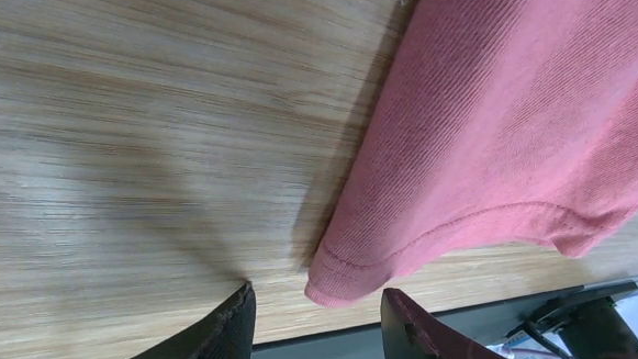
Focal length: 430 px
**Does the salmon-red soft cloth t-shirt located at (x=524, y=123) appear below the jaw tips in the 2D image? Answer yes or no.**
No.

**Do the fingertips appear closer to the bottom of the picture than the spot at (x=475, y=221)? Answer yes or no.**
Yes.

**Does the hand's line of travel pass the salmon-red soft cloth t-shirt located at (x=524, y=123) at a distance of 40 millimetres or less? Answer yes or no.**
No.

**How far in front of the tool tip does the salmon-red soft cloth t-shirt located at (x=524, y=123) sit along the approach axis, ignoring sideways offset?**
12 millimetres forward.

